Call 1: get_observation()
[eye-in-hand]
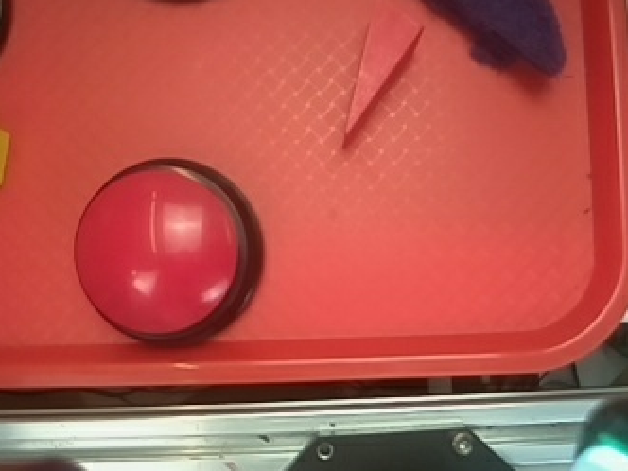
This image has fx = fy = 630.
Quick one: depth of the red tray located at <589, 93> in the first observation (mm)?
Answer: 298 mm
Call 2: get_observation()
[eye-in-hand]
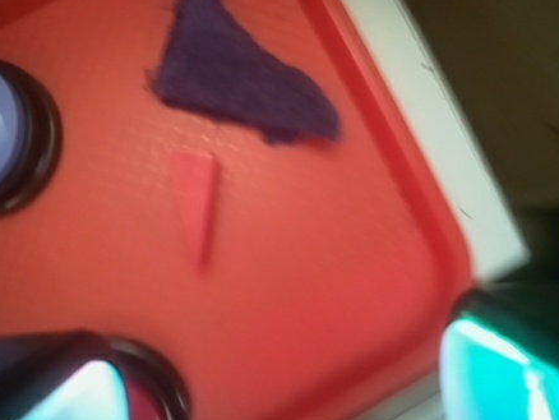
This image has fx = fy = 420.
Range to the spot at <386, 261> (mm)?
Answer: 244 mm
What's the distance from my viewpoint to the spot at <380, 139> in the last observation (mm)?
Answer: 241 mm
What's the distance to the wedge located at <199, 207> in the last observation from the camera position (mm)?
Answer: 213 mm
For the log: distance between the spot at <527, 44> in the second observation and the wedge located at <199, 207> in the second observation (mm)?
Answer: 205 mm
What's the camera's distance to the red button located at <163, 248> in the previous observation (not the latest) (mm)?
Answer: 266 mm
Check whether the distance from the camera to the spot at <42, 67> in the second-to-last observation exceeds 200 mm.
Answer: yes
